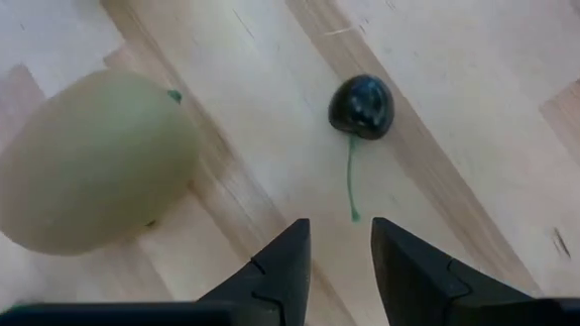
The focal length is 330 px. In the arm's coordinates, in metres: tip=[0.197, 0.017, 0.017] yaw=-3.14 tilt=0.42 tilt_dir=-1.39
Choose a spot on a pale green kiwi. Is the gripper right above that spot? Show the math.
Pale green kiwi: pixel (92, 161)
Going straight down, the gripper lands at: (347, 228)
Error right in the image ≈ -0.076 m
Error up in the image ≈ 0.022 m
Image right, in the arm's axes = (cos(yaw), sin(yaw)) = (cos(-3.14), sin(-3.14)) = (-1.000, -0.002)
Image up, in the arm's axes = (-sin(yaw), cos(yaw)) = (0.002, -1.000)
Move = error right * image right + error up * image up = -0.076 * (-1.000, -0.002) + 0.022 * (0.002, -1.000) = (0.076, -0.022) m
New position = tip + move = (0.197, 0.017) + (0.076, -0.022) = (0.273, -0.005) m
Distance to move = sqrt(0.076^2 + (-0.022)^2) = 0.079 m
Lined up (within 0.02 m)? 0.079 >= 0.02, so no
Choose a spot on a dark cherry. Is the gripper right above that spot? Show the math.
Dark cherry: pixel (362, 106)
Going straight down, the gripper lands at: (347, 228)
Error right in the image ≈ 0.005 m
Error up in the image ≈ 0.046 m
Image right, in the arm's axes = (cos(yaw), sin(yaw)) = (cos(-3.14), sin(-3.14)) = (-1.000, -0.002)
Image up, in the arm's axes = (-sin(yaw), cos(yaw)) = (0.002, -1.000)
Move = error right * image right + error up * image up = 0.005 * (-1.000, -0.002) + 0.046 * (0.002, -1.000) = (-0.005, -0.046) m
New position = tip + move = (0.197, 0.017) + (-0.005, -0.046) = (0.192, -0.029) m
Distance to move = sqrt((-0.005)^2 + (-0.046)^2) = 0.046 m
Lined up (within 0.02 m)? 0.046 >= 0.02, so no
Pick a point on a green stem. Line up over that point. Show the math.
Green stem: pixel (350, 182)
Going straight down, the gripper lands at: (347, 228)
Error right in the image ≈ 0.001 m
Error up in the image ≈ 0.019 m
Image right, in the arm's axes = (cos(yaw), sin(yaw)) = (cos(-3.14), sin(-3.14)) = (-1.000, -0.002)
Image up, in the arm's axes = (-sin(yaw), cos(yaw)) = (0.002, -1.000)
Move = error right * image right + error up * image up = 0.001 * (-1.000, -0.002) + 0.019 * (0.002, -1.000) = (-0.001, -0.019) m
New position = tip + move = (0.197, 0.017) + (-0.001, -0.019) = (0.196, -0.002) m
Distance to move = sqrt((-0.001)^2 + (-0.019)^2) = 0.019 m
Lined up before moving (within 0.02 m)? 0.019 < 0.02, so yes
